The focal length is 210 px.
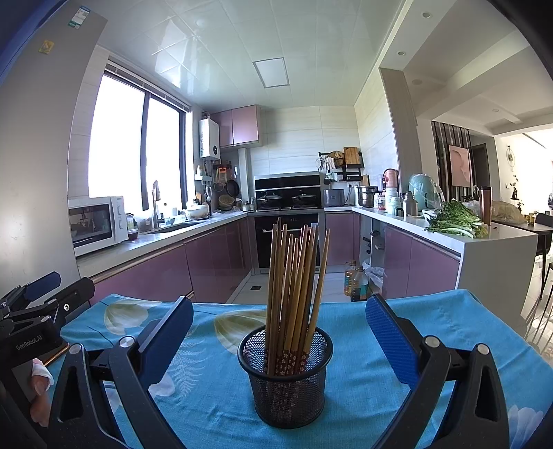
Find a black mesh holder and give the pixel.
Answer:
(285, 380)

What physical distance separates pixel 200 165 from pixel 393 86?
7.710 feet

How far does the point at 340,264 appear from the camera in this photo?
2493mm

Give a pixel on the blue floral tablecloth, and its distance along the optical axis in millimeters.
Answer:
(432,325), 282 millimeters

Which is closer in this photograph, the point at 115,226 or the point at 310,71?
the point at 115,226

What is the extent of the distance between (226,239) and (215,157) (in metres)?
1.30

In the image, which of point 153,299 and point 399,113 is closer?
point 153,299

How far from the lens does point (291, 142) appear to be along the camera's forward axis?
2.81 m

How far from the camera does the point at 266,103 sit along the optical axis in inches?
97.48

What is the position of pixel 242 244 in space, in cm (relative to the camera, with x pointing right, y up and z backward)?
(-39.7, -5.0, -237.7)

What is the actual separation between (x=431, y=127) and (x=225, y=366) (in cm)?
397.2

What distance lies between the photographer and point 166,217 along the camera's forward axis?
171.5 cm

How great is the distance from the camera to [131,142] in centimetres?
137.9

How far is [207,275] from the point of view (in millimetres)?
1478

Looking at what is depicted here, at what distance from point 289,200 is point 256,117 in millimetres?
1241

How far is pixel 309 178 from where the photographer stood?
8.997 feet

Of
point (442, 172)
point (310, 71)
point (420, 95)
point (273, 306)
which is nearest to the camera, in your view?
point (273, 306)

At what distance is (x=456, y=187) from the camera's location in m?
2.57

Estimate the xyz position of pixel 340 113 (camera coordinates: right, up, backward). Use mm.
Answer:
(932, 1856, -2621)
